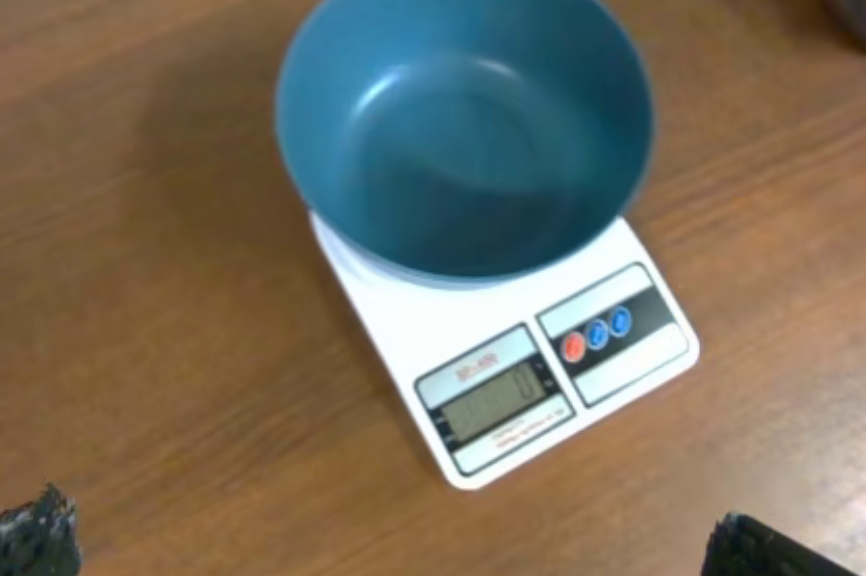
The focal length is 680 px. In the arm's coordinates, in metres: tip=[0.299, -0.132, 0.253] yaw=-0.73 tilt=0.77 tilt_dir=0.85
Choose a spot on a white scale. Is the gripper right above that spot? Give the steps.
White scale: at (521, 356)
Going straight down, the gripper lands at: (401, 530)
Gap right in the picture ≈ 0.061 m
Gap up in the picture ≈ 0.087 m
Picture right, in the arm's axes = (cos(yaw), sin(yaw)) = (cos(-0.73), sin(-0.73)) = (0.745, -0.667)
Picture up, in the arm's axes = (-sin(yaw), cos(yaw)) = (0.667, 0.745)
Move = gap right × picture right + gap up × picture up = 0.061 × (0.745, -0.667) + 0.087 × (0.667, 0.745) = (0.103, 0.024) m
Target = tip + move = (0.299, -0.132) + (0.103, 0.024) = (0.402, -0.108) m
Length of the move = √(0.103² + 0.024²) = 0.106 m
Lined up (within 0.02 m)? 0.106 ≥ 0.02, so no
